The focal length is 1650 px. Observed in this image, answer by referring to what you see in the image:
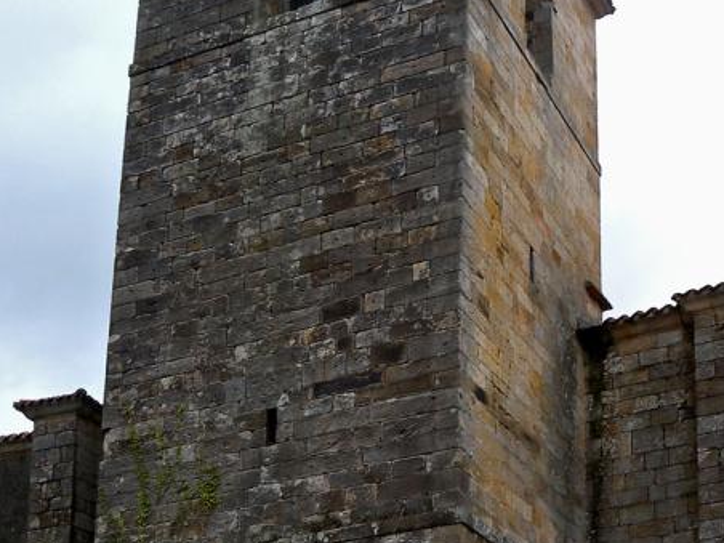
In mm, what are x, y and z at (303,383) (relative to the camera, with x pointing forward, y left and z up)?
(15940, 558, -1078)

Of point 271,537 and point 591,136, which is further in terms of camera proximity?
point 591,136

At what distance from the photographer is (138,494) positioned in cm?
1650

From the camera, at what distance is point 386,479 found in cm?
1501

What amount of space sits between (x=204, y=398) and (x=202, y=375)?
9.7 inches

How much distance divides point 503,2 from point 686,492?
18.5 feet

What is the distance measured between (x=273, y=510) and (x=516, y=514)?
2.32m

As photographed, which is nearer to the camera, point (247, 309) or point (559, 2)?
point (247, 309)

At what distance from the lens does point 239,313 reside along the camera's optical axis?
1669 cm

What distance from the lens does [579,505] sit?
17.3m

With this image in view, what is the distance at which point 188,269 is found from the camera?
17.3 m

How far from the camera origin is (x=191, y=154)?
1784cm

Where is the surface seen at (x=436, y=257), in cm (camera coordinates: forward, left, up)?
(1567, -71, 14)

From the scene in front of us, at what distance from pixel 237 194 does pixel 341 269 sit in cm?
171

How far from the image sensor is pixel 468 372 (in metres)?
15.2

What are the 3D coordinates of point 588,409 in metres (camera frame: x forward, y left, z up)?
(17.89, -2.47, -1.51)

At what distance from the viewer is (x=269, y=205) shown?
17.0 meters

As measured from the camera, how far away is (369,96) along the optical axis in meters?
16.8

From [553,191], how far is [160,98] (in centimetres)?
447

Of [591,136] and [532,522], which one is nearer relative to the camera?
[532,522]

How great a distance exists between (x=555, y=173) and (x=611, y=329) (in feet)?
6.53
